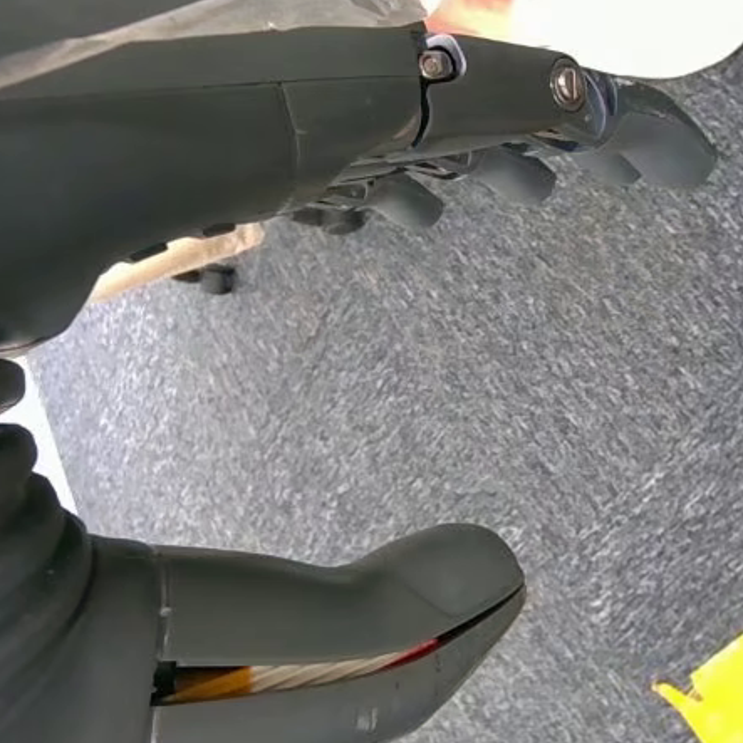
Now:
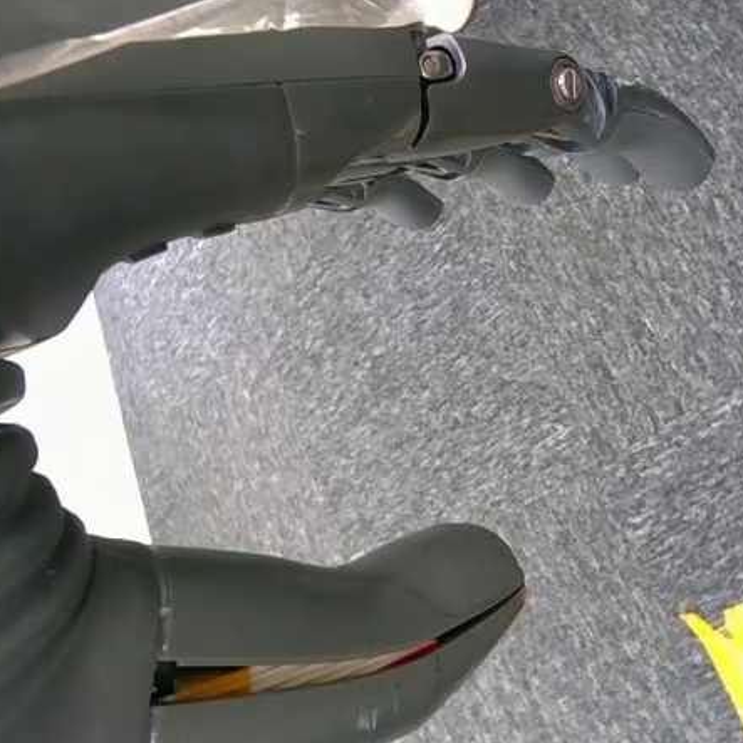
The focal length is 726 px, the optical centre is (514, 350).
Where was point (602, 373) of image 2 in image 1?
[541, 470]
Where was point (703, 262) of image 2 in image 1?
[606, 355]
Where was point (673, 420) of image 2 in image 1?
[609, 502]
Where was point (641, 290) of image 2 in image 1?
[560, 390]
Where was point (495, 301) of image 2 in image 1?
[438, 422]
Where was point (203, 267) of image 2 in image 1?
[171, 439]
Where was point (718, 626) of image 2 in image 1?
[688, 691]
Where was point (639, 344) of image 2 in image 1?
[567, 439]
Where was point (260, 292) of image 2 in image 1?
[227, 453]
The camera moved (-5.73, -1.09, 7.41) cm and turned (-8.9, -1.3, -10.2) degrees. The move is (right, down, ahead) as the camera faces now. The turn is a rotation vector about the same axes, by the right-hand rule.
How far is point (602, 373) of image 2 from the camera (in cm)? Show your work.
Match in image 1: (541, 470)
Lens distortion: small
Without the rotation = (541, 470) rotated by (8.9, 1.3, 10.2) degrees = (546, 361)
Parallax in x = 546 - 602 = -56 px
Pixels from centre = 546 - 514 = 32 px
Depth = (focal length * move right - pixels from centre * move ahead) / parallax = (726 * (-5.73) - 32 * 7.41) / (-56) = (-4159.98 - 237.12) / (-56) = -4397.1 / (-56) = 78.5 cm
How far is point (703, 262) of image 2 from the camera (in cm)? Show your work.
Match in image 1: (606, 355)
Lens distortion: small
Without the rotation = (606, 355) rotated by (8.9, 1.3, 10.2) degrees = (631, 260)
Parallax in x = 631 - 703 = -72 px
Pixels from centre = 631 - 514 = 117 px
Depth = (focal length * move right - pixels from centre * move ahead) / parallax = (726 * (-5.73) - 117 * 7.41) / (-72) = (-4159.98 - 866.97) / (-72) = -5026.95 / (-72) = 69.8 cm
